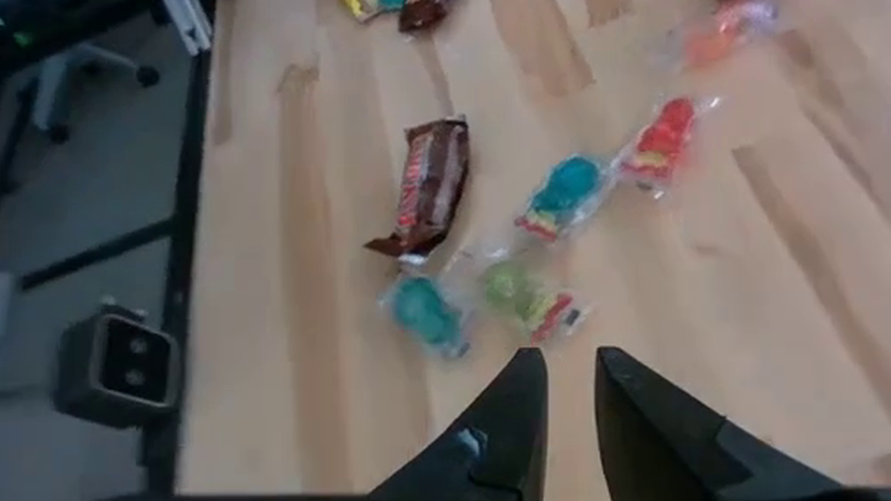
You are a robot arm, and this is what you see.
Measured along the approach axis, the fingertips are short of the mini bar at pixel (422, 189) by 21.0 centimetres.
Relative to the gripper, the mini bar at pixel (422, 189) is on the left.
